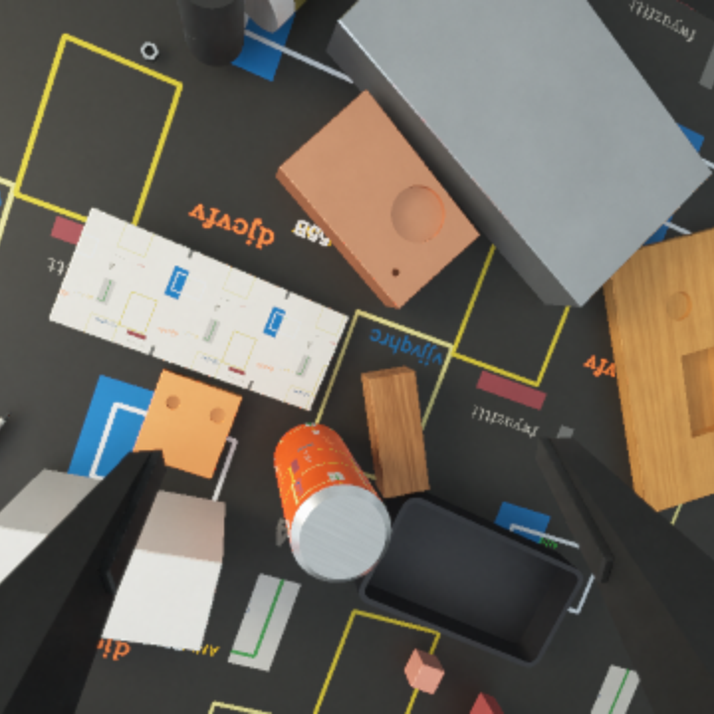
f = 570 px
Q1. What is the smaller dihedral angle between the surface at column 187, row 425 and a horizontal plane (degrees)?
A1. 0 deg

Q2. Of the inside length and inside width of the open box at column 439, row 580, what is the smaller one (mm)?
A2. 79 millimeters

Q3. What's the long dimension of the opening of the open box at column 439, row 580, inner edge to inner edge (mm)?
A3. 154 millimeters

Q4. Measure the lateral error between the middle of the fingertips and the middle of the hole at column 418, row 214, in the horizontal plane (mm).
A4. 124 millimeters

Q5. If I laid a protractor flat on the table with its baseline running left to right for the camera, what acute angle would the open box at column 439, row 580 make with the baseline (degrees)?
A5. 28 deg

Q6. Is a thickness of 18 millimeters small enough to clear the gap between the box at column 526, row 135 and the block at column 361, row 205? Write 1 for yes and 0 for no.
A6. 0

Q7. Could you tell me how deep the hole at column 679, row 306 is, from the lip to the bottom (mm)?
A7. 5 millimeters

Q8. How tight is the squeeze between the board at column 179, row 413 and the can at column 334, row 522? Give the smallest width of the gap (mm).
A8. 36 millimeters

